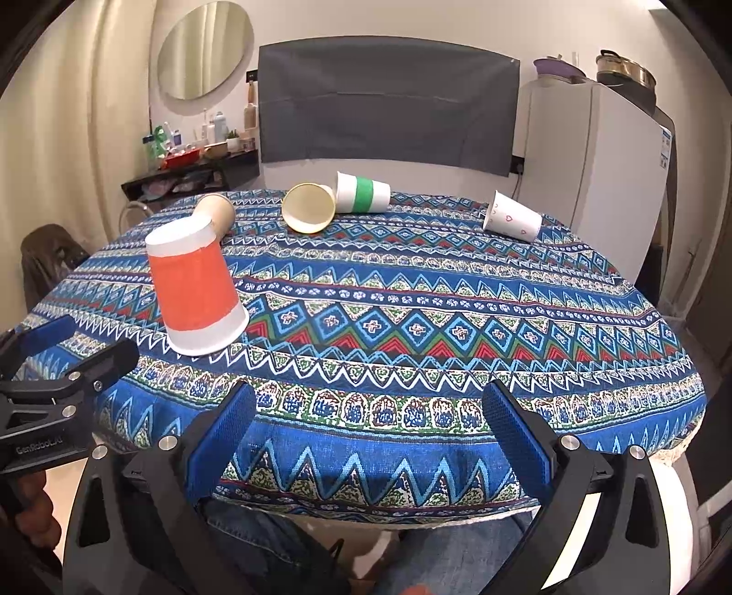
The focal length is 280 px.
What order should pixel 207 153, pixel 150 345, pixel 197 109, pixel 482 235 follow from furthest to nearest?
1. pixel 197 109
2. pixel 207 153
3. pixel 482 235
4. pixel 150 345

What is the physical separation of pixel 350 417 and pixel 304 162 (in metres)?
1.253

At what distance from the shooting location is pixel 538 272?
32.5cm

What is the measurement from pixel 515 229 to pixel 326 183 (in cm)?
100.6

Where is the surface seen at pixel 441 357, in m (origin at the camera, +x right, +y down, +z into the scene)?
(0.058, 0.040, 0.204)

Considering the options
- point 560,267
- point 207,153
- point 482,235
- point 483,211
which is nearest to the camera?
point 560,267

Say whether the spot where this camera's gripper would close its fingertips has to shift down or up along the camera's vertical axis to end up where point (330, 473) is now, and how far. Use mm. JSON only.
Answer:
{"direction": "down", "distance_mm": 53}

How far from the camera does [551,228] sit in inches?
19.28

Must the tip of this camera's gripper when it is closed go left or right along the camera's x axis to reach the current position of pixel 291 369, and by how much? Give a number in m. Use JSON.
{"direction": "left", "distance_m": 0.052}

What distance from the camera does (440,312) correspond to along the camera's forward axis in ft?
0.820

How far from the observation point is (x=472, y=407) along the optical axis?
162 mm

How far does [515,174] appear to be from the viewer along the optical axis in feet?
3.555

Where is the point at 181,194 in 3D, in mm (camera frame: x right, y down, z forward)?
(-796, -481, 972)

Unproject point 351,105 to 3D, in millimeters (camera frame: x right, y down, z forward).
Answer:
(-56, -849, 980)

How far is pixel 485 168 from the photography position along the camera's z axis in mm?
1089

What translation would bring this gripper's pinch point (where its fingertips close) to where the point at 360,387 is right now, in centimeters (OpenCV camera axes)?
(-0.3, 1.7, 4.9)

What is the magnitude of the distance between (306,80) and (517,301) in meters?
1.236

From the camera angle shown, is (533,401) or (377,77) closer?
(533,401)

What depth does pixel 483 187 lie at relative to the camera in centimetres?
114.0

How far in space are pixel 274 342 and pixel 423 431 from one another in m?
0.128

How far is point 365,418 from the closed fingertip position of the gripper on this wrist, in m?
0.040

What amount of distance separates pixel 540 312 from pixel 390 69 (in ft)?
3.871

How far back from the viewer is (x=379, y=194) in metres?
0.440

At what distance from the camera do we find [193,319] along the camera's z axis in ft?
0.576

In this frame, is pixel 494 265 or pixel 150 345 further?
pixel 494 265

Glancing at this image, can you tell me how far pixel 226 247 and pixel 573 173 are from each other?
1048mm
